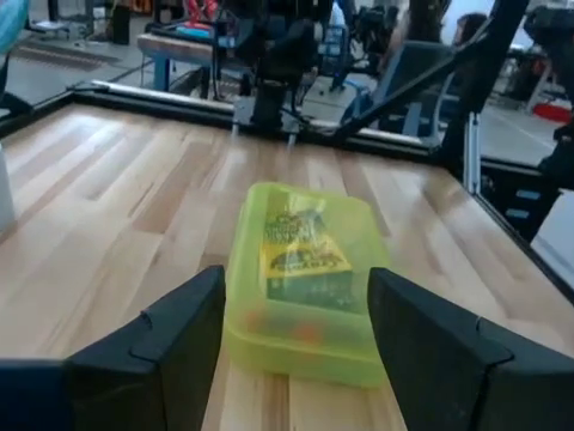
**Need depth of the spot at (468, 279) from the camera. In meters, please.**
0.434

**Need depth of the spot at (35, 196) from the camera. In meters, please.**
0.410

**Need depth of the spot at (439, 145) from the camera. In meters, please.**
0.767

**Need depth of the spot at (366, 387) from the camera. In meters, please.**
0.278

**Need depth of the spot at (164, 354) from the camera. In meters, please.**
0.059

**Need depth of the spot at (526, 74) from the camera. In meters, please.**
4.621

